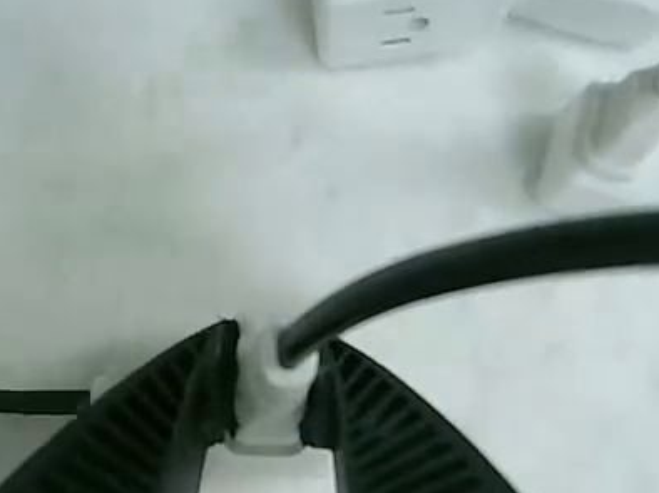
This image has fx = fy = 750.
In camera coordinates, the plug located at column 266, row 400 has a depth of 5 inches.
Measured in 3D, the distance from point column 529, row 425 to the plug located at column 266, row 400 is 3 inches.
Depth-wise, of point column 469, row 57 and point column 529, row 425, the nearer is point column 529, row 425.
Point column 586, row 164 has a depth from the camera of 7 inches.
